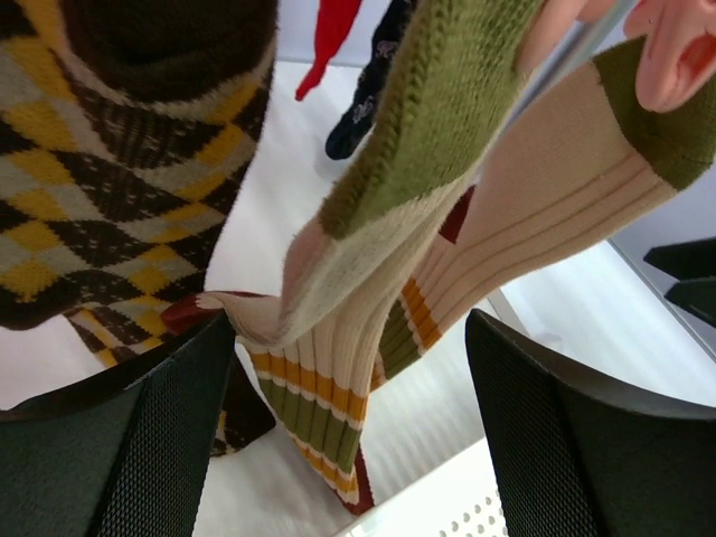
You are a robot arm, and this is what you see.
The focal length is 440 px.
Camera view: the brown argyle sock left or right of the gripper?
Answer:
left
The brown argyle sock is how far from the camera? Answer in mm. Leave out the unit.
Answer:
90
